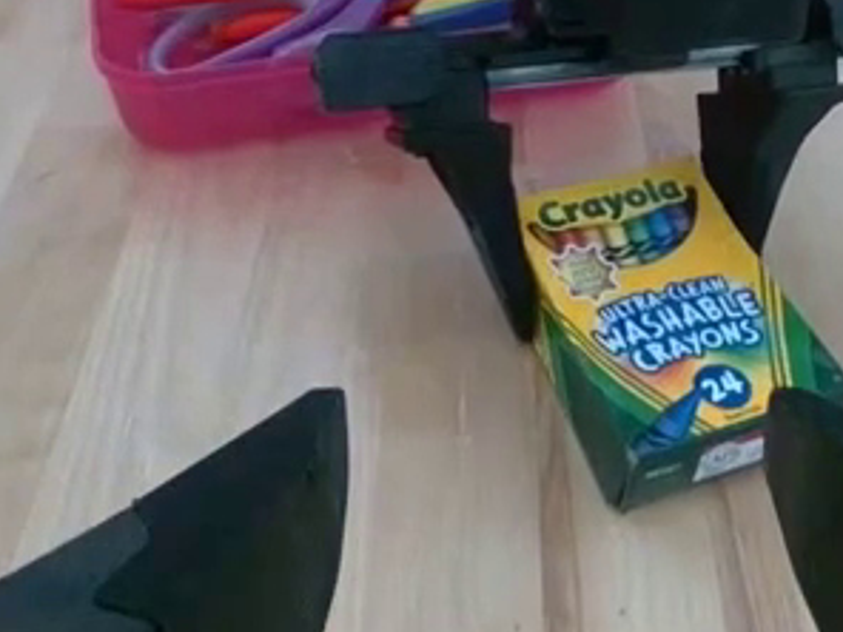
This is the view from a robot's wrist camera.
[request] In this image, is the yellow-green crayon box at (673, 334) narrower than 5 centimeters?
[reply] no
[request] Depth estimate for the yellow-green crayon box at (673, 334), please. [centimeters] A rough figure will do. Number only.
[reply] 27
